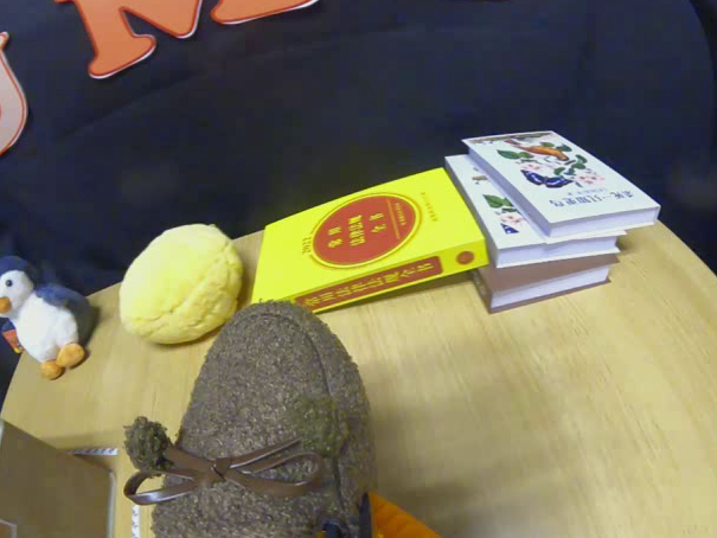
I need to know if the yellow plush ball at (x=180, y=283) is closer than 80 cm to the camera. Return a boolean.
true
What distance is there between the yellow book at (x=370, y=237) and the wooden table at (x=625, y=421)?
about 0.342 m
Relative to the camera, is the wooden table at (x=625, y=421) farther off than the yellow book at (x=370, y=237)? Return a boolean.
false
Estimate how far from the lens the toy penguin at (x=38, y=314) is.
about 0.452 m
